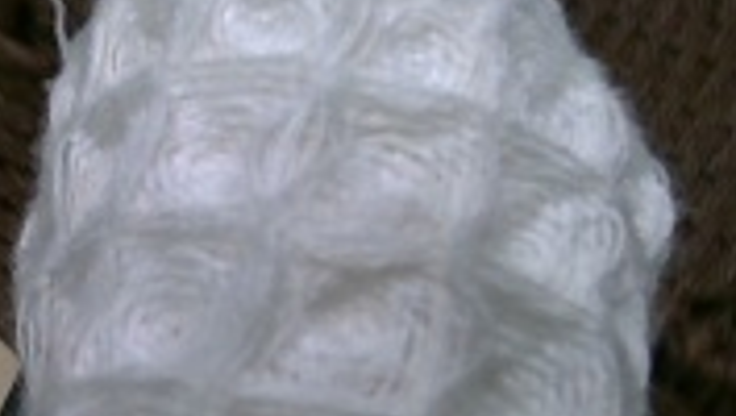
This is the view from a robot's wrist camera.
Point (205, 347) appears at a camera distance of 6.4 centimetres.
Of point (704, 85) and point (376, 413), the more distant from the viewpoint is point (704, 85).
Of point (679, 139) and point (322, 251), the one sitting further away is point (679, 139).
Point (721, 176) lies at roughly 31.4 centimetres from the camera.
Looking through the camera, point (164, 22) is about 7.5 centimetres away.
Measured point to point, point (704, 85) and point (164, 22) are 29.8 centimetres apart.
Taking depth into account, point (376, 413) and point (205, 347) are 1.3 centimetres apart.
